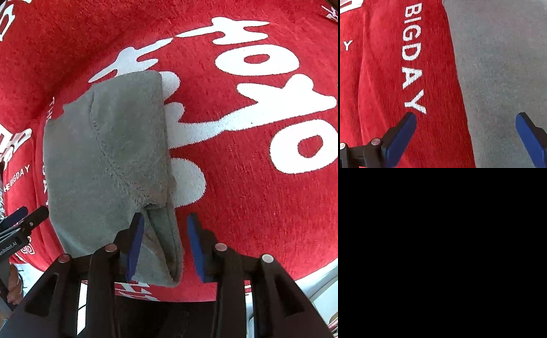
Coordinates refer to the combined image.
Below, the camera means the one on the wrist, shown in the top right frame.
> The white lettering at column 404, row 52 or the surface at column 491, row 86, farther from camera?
white lettering at column 404, row 52
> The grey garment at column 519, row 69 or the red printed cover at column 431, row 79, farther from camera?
red printed cover
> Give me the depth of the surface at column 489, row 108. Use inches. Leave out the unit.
5
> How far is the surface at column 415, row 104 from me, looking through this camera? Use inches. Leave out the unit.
7
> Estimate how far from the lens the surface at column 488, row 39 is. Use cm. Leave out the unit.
14
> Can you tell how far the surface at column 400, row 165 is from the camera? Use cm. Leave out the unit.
19
